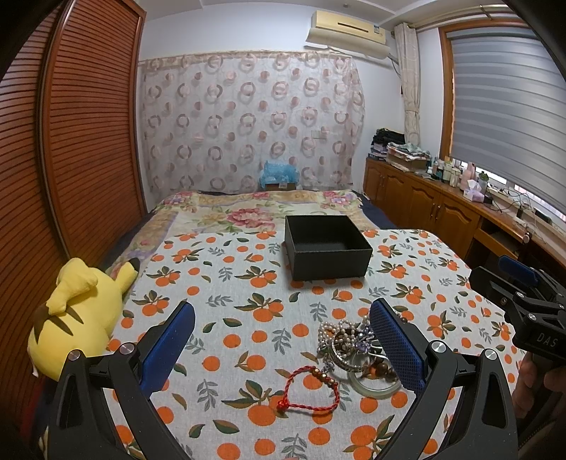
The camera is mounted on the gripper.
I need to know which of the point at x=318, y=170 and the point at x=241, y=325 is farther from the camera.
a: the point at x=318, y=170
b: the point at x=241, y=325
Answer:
a
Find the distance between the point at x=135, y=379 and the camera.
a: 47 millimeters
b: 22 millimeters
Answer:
a
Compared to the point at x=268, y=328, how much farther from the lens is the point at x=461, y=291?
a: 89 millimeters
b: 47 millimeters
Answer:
b
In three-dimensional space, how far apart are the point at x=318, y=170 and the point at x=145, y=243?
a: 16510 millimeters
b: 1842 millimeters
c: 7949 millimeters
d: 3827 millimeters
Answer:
b
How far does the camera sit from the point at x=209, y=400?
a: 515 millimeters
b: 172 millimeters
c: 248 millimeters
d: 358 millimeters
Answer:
b
